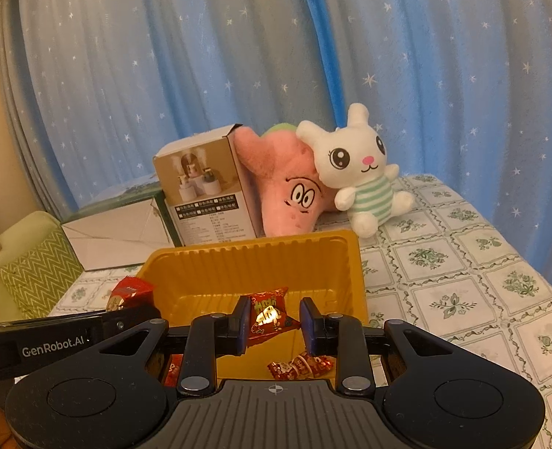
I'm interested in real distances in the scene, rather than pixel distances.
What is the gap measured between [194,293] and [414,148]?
527 millimetres

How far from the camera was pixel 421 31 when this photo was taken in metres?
0.429

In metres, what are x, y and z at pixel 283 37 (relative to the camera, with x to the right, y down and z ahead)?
(0.015, -0.384, 0.470)

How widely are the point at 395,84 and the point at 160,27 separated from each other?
662 millimetres

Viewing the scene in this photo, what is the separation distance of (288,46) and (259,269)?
1.464 feet

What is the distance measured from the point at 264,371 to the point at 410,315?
163mm

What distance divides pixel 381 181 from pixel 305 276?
186 mm

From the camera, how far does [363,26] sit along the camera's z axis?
426 mm

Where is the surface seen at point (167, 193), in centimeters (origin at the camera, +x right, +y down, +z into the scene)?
(-18.2, -5.3, 43.6)

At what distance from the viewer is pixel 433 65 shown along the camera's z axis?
1.535 feet

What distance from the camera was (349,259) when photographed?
0.259 metres

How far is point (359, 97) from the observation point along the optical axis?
50.8 cm

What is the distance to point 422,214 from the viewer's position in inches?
16.23

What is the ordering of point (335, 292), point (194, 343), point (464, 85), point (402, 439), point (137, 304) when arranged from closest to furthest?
point (402, 439) < point (194, 343) < point (137, 304) < point (335, 292) < point (464, 85)

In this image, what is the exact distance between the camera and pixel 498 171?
525 mm

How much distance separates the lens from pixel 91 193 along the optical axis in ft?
3.376

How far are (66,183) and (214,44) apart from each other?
1017 mm

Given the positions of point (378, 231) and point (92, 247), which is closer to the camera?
point (378, 231)

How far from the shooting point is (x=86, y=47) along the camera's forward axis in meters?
0.638

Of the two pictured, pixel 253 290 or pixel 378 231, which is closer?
pixel 253 290

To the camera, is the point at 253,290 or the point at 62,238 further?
the point at 62,238

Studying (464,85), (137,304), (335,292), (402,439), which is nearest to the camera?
(402,439)

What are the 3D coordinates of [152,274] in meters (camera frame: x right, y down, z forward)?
(-0.165, 0.066, 0.338)
